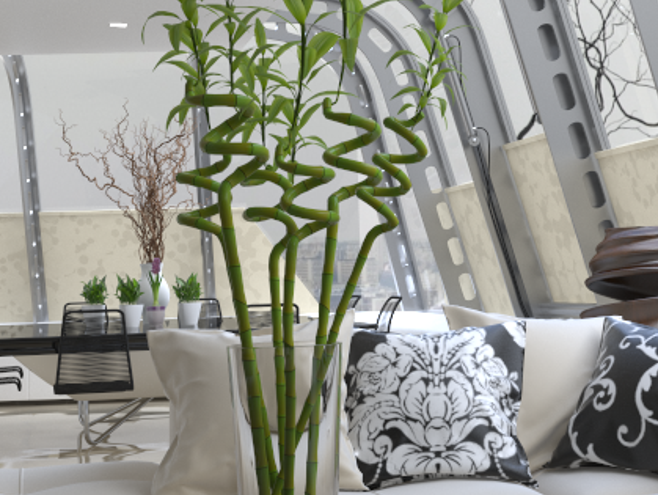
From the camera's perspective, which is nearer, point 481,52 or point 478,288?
point 481,52

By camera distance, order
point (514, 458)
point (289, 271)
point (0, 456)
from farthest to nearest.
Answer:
point (0, 456) → point (514, 458) → point (289, 271)

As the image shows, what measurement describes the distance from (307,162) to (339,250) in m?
0.88

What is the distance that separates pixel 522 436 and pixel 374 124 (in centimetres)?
178

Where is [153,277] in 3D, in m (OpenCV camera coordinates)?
(-1.24, 0.21, 10.00)

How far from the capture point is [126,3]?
9.32 meters

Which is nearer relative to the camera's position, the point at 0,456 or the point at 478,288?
the point at 0,456

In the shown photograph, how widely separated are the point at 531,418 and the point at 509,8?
431 cm

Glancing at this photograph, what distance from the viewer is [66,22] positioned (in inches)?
392

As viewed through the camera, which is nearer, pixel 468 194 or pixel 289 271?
pixel 289 271

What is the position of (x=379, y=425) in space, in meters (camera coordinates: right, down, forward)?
(0.14, 0.49, 3.86)

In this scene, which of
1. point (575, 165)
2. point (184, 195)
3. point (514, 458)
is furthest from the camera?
point (184, 195)

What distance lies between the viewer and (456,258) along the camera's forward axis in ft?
37.0

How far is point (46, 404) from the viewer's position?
12695mm

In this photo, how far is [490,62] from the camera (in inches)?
366

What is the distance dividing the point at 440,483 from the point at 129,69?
362 inches

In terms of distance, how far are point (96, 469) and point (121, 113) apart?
8555 mm

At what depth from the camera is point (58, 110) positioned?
12.6 meters

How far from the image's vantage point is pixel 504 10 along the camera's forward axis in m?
8.00

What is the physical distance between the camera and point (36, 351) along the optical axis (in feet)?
27.4

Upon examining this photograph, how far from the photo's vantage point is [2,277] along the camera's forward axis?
12984 mm

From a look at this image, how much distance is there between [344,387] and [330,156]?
1.54 m

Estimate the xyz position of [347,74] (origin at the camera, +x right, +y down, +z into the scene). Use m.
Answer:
(0.17, -1.52, 12.25)
